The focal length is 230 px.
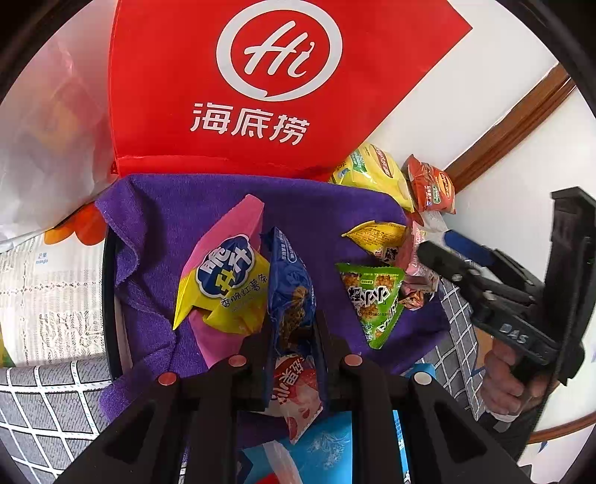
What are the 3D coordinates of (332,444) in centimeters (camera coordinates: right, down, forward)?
(2.3, 11.2, 10.3)

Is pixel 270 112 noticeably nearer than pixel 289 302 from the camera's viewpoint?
No

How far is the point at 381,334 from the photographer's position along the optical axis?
207mm

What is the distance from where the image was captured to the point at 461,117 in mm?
310

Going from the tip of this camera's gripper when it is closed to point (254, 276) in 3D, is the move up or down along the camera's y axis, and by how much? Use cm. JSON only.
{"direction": "up", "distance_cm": 2.5}

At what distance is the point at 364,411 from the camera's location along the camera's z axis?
49 mm

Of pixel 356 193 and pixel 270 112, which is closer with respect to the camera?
pixel 270 112

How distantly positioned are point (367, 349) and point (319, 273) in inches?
3.55

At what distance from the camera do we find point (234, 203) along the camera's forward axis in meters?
0.21

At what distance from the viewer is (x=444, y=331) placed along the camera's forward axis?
0.22m

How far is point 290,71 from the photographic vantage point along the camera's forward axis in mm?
119

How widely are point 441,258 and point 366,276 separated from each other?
79 mm

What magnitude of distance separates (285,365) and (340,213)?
0.615ft

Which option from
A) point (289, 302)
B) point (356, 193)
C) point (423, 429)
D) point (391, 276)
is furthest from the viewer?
point (356, 193)

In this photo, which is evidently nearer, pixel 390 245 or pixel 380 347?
pixel 380 347

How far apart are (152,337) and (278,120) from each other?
18.9cm

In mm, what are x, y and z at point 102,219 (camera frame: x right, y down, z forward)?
(-177, -36, 155)

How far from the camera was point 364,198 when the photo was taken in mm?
276

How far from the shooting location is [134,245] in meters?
0.13

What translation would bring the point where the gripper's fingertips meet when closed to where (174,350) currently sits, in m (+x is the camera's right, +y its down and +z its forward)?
(-0.085, 0.031, 0.007)

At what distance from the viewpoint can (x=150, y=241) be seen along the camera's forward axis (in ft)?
0.52

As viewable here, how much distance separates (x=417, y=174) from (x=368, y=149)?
0.569 ft

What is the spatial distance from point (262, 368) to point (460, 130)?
0.57 meters

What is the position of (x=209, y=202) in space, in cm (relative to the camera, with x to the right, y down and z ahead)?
(-7.7, -5.1, 19.4)

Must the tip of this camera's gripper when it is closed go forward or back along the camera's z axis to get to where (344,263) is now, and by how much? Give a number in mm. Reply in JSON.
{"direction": "forward", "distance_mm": 95}

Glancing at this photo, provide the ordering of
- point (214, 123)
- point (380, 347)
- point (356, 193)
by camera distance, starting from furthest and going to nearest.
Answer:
point (356, 193) → point (380, 347) → point (214, 123)

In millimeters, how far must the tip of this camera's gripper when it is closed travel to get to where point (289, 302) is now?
34
